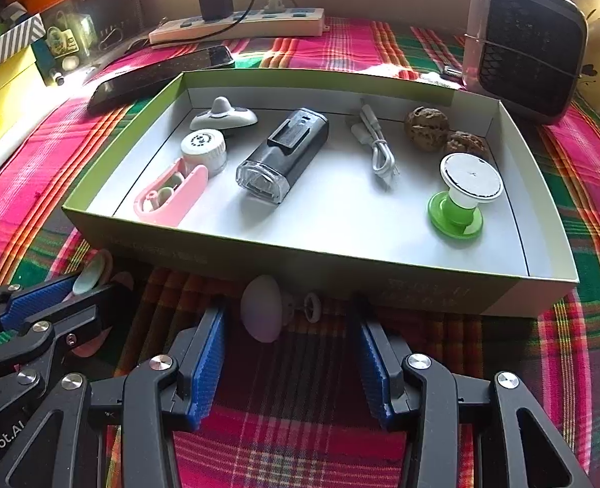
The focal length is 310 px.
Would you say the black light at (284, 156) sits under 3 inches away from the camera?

No

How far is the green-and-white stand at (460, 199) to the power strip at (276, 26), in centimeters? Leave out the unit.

34

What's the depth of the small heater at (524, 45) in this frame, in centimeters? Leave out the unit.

17

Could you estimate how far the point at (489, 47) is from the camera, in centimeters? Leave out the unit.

19

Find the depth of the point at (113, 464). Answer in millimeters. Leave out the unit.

87

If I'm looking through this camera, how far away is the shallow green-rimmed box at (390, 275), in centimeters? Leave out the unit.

10

